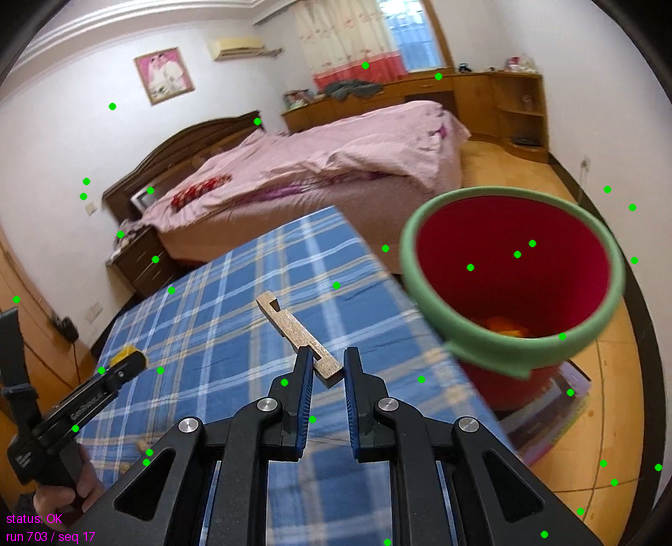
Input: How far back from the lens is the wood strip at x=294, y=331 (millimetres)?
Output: 141 millimeters
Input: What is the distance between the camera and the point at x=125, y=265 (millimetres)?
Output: 1401 millimeters
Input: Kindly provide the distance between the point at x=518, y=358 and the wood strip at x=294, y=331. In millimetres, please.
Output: 159 millimeters
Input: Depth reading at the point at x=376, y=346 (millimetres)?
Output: 209 millimeters
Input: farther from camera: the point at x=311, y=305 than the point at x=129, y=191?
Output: no
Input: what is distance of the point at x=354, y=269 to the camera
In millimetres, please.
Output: 297 millimeters
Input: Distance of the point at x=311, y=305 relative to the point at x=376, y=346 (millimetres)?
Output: 94 millimeters
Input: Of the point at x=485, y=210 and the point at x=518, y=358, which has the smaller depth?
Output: the point at x=518, y=358
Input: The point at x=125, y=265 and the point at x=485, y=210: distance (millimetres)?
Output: 1989 millimeters
